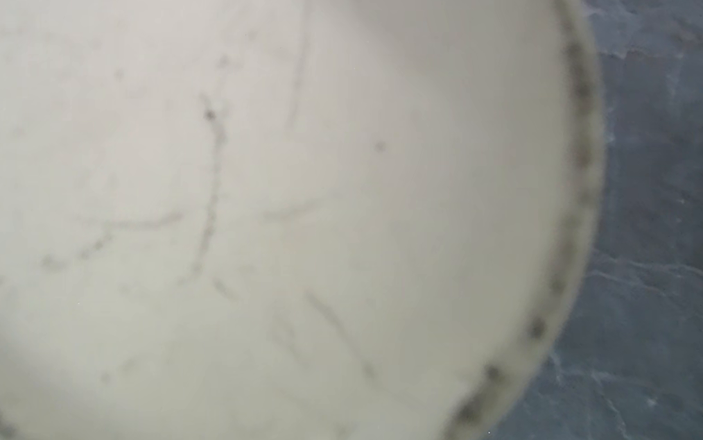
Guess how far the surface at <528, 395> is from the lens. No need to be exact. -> 6 in
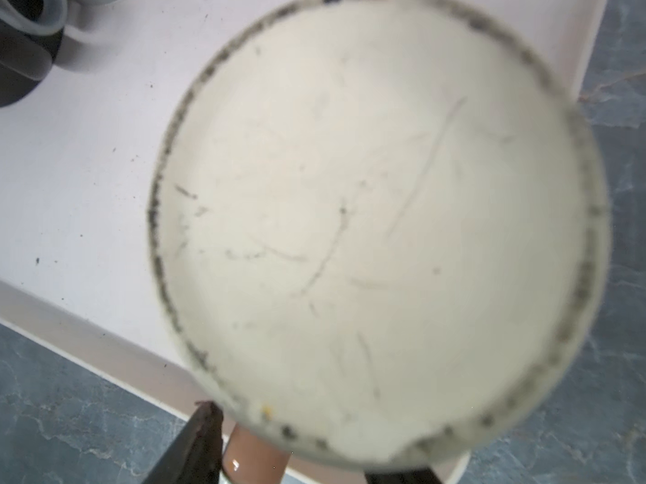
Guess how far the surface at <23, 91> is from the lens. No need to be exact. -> 6 in
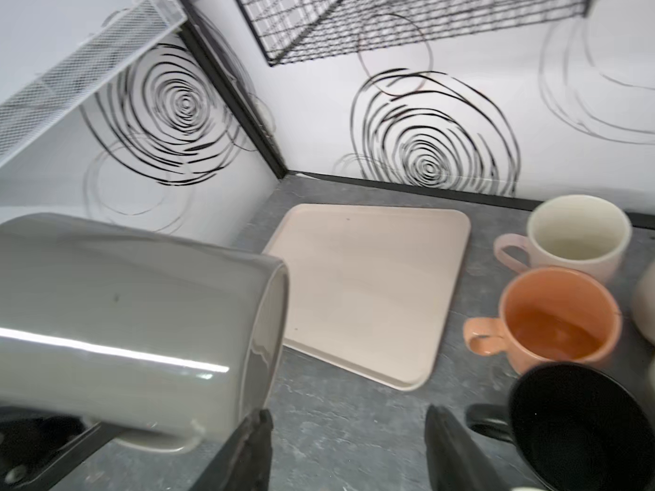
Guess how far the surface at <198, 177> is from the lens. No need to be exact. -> 29 in
